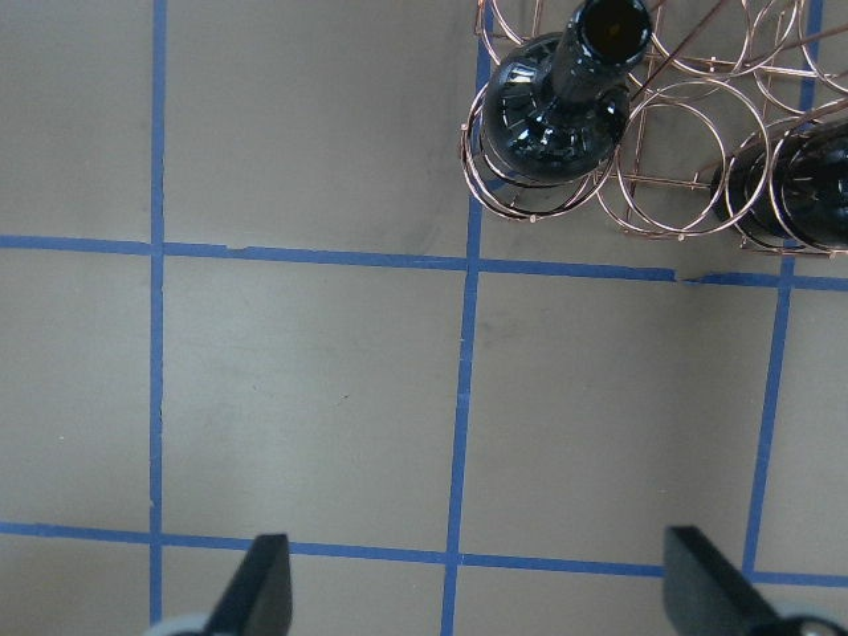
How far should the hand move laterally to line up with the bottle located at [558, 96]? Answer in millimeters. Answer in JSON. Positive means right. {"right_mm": 42}
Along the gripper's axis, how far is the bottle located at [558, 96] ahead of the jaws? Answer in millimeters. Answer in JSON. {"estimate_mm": 112}
